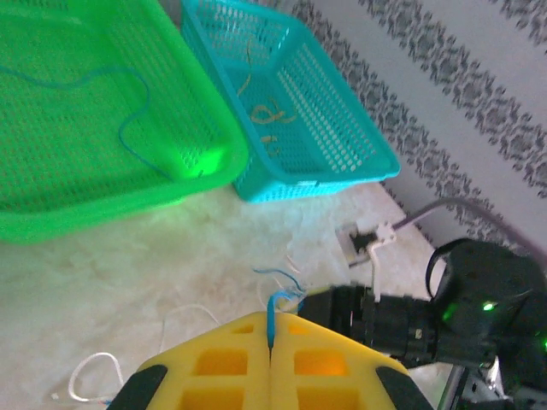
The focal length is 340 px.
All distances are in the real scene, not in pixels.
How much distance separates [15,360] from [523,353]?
1.265 ft

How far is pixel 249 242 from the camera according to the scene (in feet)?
1.356

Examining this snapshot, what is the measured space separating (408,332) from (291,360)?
0.883 ft

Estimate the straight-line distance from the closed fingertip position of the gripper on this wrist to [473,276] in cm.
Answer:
22.1

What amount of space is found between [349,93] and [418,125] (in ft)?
0.623

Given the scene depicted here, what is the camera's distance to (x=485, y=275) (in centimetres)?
25.0

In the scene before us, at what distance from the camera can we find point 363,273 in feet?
1.607

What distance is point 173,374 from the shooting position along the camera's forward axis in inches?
2.44

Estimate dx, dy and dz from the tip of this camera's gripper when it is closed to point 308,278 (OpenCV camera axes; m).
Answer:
(0.051, 0.056, 0.335)

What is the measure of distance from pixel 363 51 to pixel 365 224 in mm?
360

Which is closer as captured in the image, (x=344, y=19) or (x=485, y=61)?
(x=485, y=61)

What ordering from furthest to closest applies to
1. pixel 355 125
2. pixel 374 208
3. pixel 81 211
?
1. pixel 374 208
2. pixel 355 125
3. pixel 81 211

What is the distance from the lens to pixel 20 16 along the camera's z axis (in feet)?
1.341

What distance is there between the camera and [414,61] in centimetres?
61.7

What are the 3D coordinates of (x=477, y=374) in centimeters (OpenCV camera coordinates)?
(30.6, 24.3, 48.5)

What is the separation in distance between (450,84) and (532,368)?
19.45 inches

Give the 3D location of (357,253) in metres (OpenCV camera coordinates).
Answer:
(0.087, 0.044, 0.327)

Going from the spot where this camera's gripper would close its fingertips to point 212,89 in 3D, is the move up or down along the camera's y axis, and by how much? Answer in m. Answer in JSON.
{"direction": "up", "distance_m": 0.165}

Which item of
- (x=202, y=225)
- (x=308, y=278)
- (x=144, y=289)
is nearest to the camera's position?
(x=144, y=289)

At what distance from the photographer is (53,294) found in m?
0.278

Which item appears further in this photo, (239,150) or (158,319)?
(239,150)

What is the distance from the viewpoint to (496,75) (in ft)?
1.794

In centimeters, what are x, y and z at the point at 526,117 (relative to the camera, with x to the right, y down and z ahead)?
(41.9, -14.7, 53.9)

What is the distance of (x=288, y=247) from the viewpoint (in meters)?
0.441

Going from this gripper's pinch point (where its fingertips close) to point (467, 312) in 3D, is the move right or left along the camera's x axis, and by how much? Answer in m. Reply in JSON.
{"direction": "right", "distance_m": 0.151}

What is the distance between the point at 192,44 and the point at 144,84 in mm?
85

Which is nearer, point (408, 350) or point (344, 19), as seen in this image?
point (408, 350)
